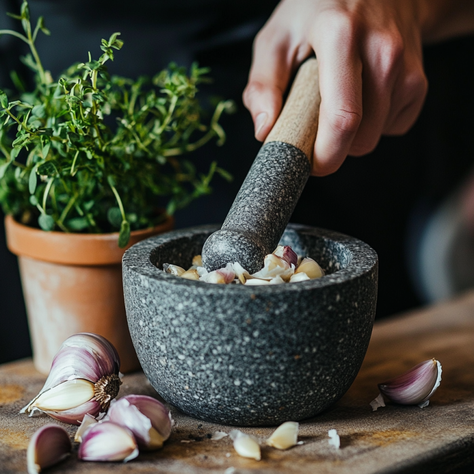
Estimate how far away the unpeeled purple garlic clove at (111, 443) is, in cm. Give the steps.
Endpoints: (78, 451), (138, 450)
Physical size ≈ 2.8 cm
Size in pixels = √((138 - 78)² + (451 - 450)²) = 60 px
Focal length ≈ 1120 px
Distance = focal length × physical size / size in pixels = 1120 × 2.8 / 60 = 52.3 cm
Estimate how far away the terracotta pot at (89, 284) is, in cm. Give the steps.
Endpoints: (5, 224), (173, 224)
Physical size ≈ 9.3 cm
Size in pixels = 173 - 5 = 168 px
Distance = focal length × physical size / size in pixels = 1120 × 9.3 / 168 = 62.0 cm
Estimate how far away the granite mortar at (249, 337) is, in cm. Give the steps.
Endpoints: (125, 313), (375, 313)
Physical size ≈ 11.8 cm
Size in pixels = 375 - 125 = 250 px
Distance = focal length × physical size / size in pixels = 1120 × 11.8 / 250 = 52.9 cm
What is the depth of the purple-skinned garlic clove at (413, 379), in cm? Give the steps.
Endpoints: (381, 394), (440, 364)
Physical size ≈ 3.4 cm
Size in pixels = √((440 - 381)² + (394 - 364)²) = 66 px
Distance = focal length × physical size / size in pixels = 1120 × 3.4 / 66 = 57.7 cm
